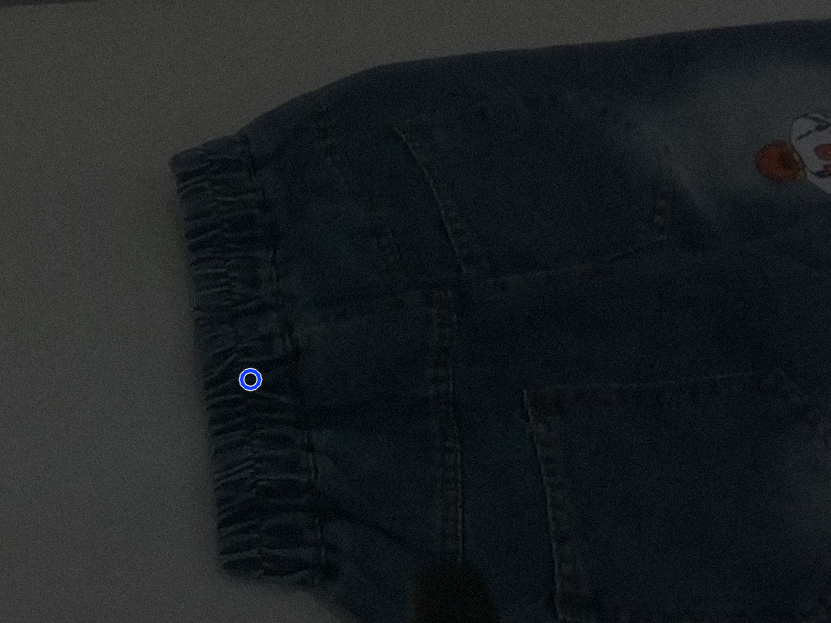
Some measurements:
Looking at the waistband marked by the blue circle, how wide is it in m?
0.043 meters.
